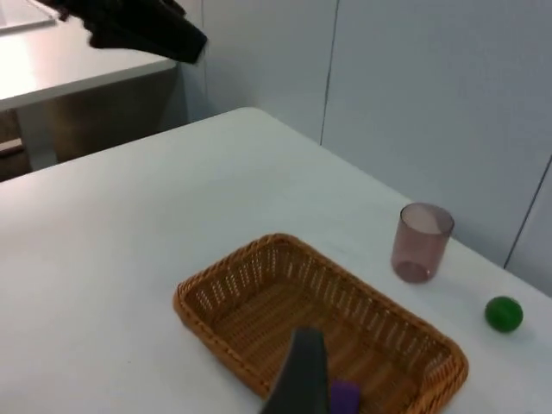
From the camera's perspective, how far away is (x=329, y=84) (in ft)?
3.126

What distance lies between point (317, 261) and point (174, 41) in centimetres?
37.4

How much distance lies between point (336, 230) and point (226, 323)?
0.261 meters

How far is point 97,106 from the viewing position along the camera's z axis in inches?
52.05

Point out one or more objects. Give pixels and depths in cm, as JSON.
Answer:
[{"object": "block", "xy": [345, 398], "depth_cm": 53.8}, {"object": "basket", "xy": [225, 268], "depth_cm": 64.8}]

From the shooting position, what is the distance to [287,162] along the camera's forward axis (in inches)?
38.31

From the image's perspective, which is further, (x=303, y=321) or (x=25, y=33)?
(x=25, y=33)

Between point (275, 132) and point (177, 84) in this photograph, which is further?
point (177, 84)

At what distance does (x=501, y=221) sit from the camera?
2.598ft

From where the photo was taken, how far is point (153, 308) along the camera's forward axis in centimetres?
66.9

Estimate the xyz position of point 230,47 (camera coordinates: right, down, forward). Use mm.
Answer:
(-96, -377, 1140)

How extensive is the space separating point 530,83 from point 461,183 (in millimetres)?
187

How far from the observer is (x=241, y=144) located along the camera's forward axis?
3.323 feet

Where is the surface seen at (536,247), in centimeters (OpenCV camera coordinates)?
(37.8, 3.7, 76.6)

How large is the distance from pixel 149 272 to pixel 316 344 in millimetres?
642

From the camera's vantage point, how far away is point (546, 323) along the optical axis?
0.693m

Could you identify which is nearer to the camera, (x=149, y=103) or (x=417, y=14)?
(x=417, y=14)

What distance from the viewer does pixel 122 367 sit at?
1.960ft
